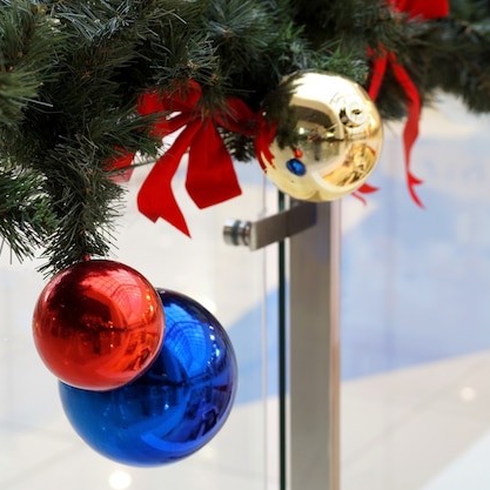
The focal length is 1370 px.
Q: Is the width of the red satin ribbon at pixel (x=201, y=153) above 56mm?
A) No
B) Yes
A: B)
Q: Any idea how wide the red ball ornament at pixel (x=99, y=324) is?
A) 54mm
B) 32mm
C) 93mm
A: C)
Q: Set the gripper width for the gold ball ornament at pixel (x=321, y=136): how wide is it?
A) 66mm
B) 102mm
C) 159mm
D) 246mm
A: B)
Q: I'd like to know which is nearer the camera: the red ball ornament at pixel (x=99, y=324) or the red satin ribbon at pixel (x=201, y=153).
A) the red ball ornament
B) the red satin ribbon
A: A)
